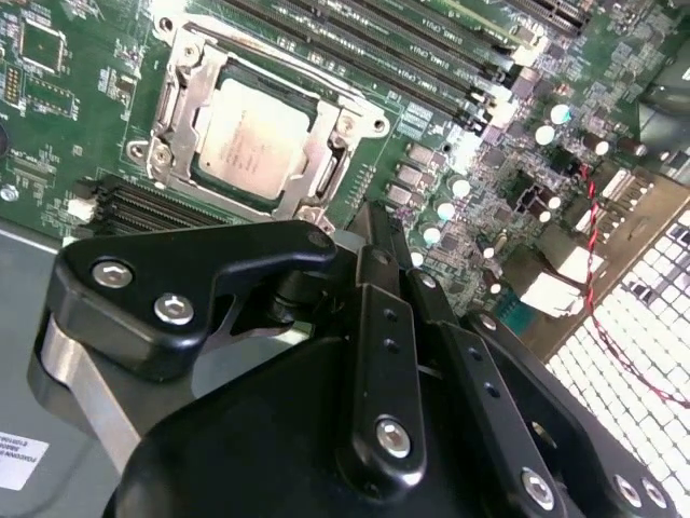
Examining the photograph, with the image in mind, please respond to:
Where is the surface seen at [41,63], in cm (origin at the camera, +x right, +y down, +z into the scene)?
(-12.6, -8.1, 17.6)

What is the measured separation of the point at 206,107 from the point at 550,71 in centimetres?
14.3

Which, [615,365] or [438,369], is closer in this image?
[438,369]

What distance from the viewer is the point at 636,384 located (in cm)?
15.5

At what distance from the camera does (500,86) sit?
6.51 inches

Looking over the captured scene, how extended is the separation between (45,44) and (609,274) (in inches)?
10.08

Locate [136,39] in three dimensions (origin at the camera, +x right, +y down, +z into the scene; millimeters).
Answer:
(-84, -88, 171)

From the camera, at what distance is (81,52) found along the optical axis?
0.569 ft

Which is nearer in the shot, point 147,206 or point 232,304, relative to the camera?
point 232,304

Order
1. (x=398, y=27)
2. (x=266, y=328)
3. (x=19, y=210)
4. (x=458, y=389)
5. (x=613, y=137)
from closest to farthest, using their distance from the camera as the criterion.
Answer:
(x=458, y=389), (x=266, y=328), (x=398, y=27), (x=613, y=137), (x=19, y=210)

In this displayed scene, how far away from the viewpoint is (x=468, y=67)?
0.172 meters

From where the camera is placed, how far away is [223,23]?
16.6 centimetres

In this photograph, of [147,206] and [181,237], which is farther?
[147,206]

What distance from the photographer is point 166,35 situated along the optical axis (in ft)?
0.556

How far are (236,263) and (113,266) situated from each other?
24 mm

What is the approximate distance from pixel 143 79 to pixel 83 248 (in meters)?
0.134

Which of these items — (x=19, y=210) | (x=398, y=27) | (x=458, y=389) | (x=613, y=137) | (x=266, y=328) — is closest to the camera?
(x=458, y=389)

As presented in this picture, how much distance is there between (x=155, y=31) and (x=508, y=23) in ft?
0.459

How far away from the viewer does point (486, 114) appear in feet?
0.553

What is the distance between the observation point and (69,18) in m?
0.168

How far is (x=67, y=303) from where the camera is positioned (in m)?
0.067

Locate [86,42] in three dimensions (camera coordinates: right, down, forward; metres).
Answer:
(-0.105, -0.087, 0.172)

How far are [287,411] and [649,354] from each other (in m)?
0.149
